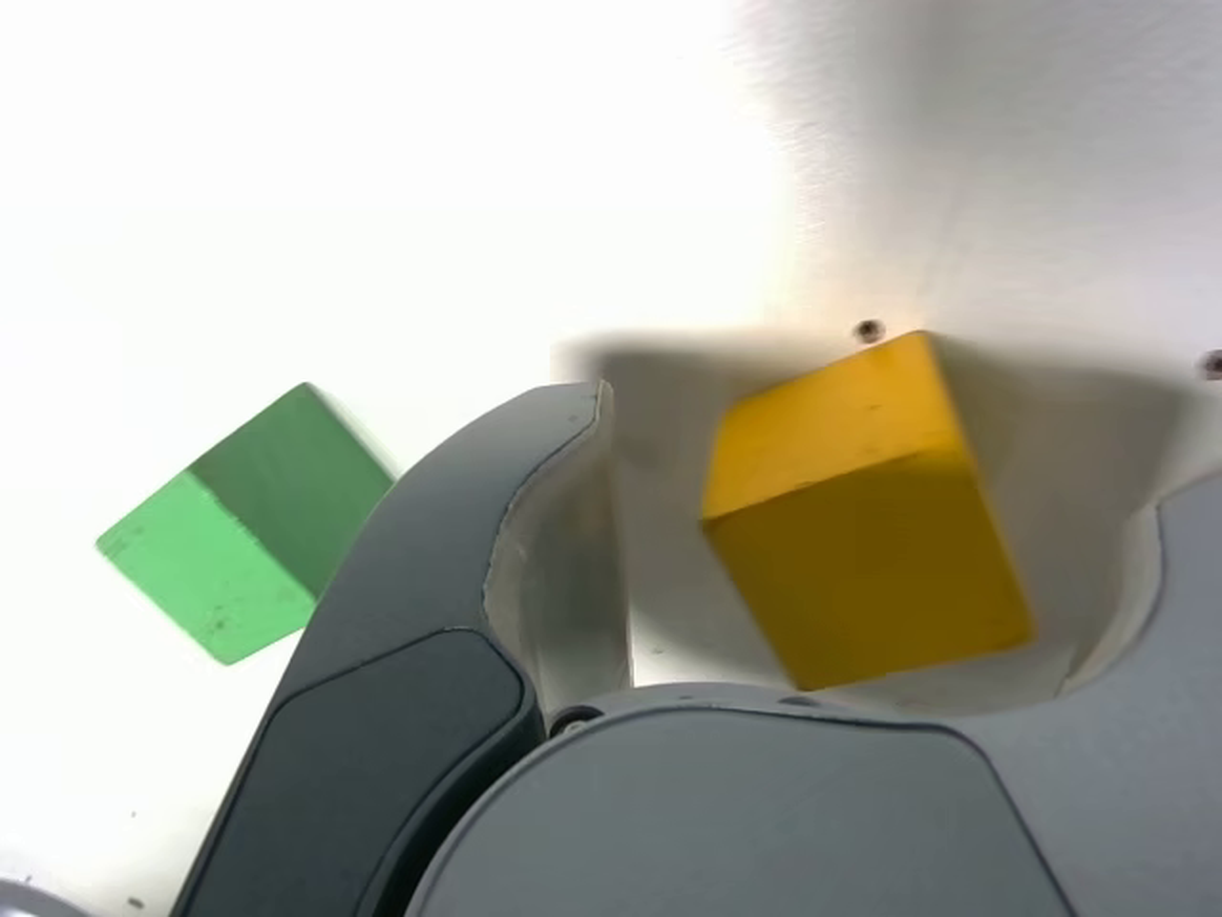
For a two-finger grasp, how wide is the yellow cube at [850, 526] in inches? 1.5 in
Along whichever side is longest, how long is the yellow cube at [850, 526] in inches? 2.2 in
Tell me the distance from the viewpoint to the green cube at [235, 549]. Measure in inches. 5.9 in
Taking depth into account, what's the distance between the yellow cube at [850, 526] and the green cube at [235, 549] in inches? 4.6 in
